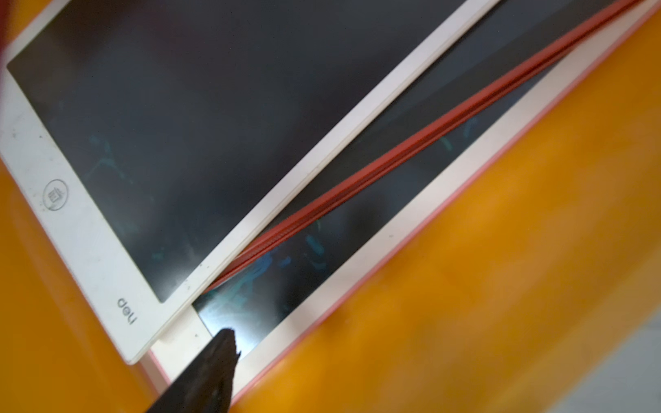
the bottom tablet seen at (329,255) to the point at (227,188) straight line ... 45 millimeters
3D distance between the point at (224,407) and the point at (182,298) ... 37 millimeters
camera depth of the bottom tablet seen at (329,255) ... 101 millimeters
true distance the point at (604,13) to the point at (211,9) ... 143 millimeters
estimated depth of the point at (211,9) ... 109 millimeters
the point at (182,298) depth ... 102 millimeters
